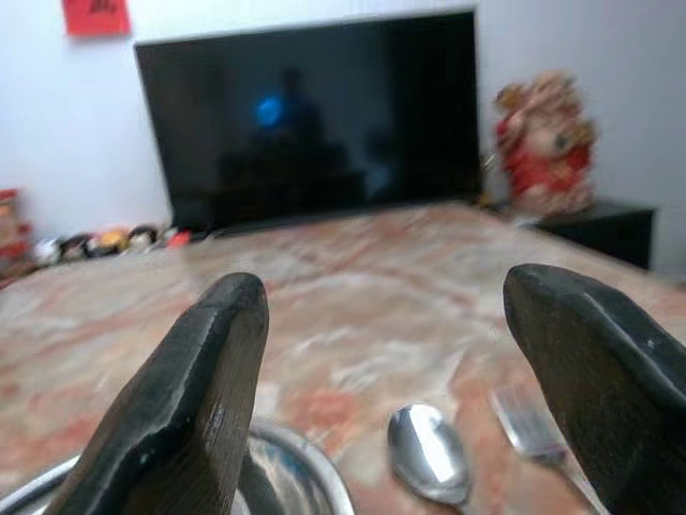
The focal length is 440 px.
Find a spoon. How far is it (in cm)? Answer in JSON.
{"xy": [429, 452], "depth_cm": 22.6}
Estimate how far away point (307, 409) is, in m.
0.307
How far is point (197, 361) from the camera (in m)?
0.064
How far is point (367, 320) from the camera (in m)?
0.434
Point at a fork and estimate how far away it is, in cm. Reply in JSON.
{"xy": [536, 430], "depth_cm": 25.5}
